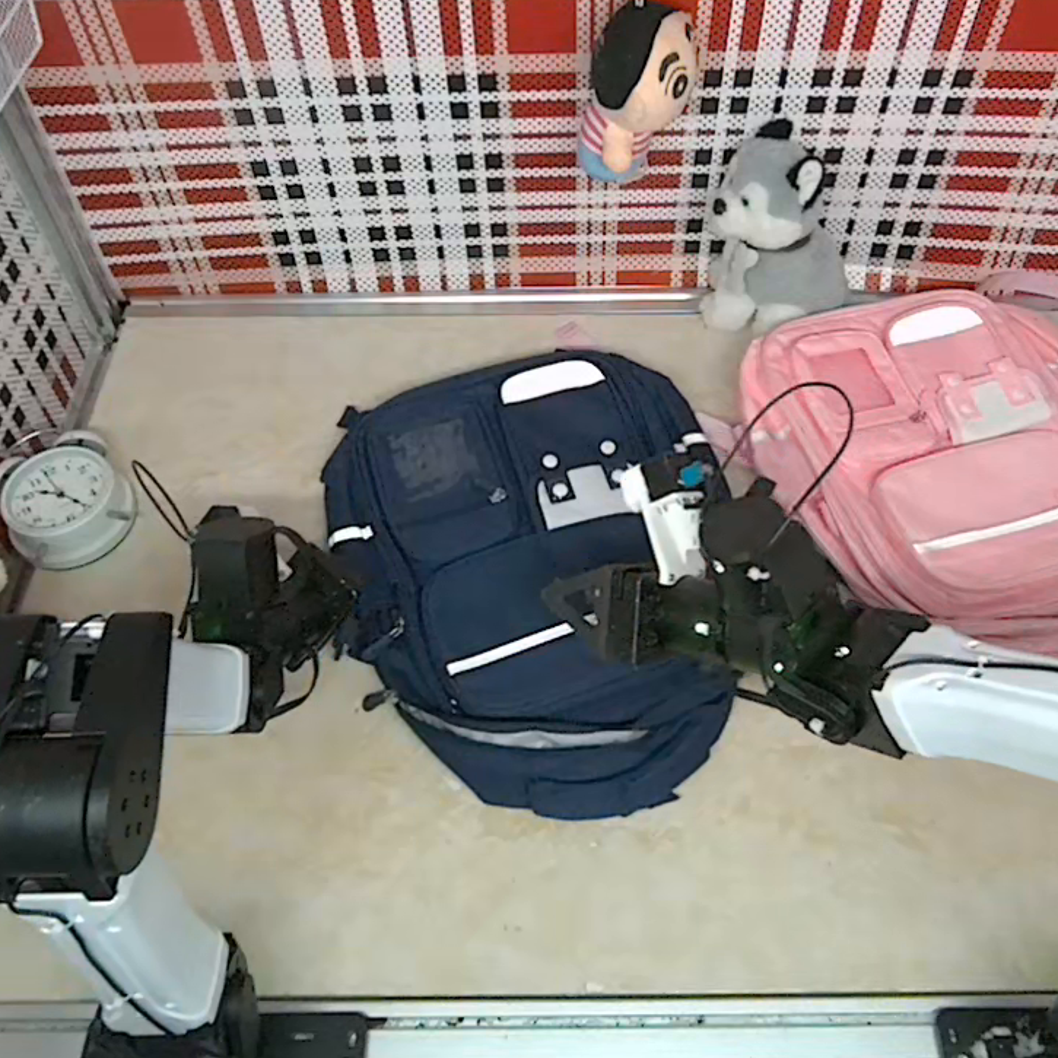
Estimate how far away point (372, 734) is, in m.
0.908
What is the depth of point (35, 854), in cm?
47.3
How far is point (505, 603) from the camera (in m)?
0.945
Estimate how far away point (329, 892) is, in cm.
83.4
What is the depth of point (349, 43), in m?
1.030
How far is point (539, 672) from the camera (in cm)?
91.0
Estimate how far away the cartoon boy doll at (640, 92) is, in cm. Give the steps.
Actual span ~ 15.4 cm
Opposite edges: (629, 179), (651, 4)
Apparent span = sqrt((651 - 629)**2 + (179 - 4)**2) = 176 px
Focal length ~ 1070 px
Distance from the camera = focal length * actual span / apparent span = 1070 * 15.4 / 176 = 93.6 cm
